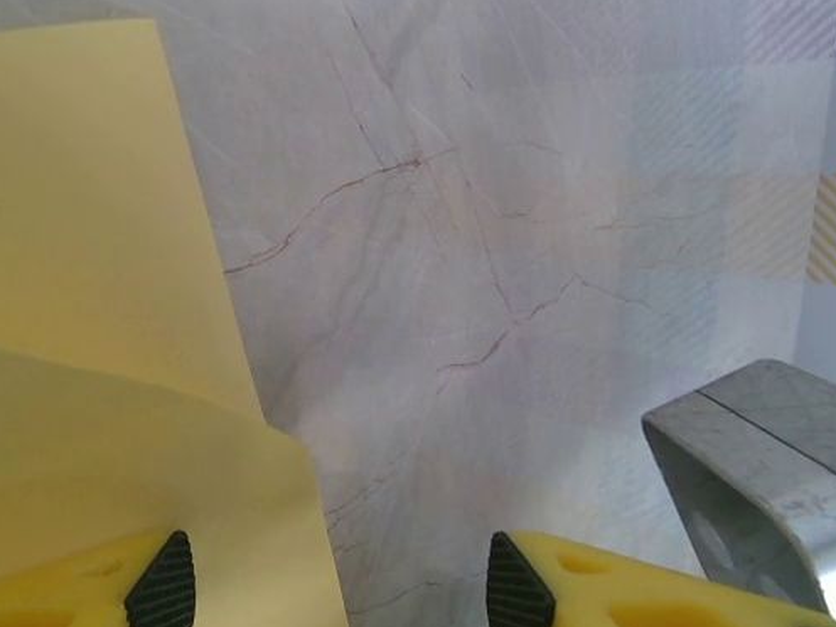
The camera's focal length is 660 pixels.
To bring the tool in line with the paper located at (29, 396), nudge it left.
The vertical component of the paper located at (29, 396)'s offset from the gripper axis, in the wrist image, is 2.9 centimetres up.
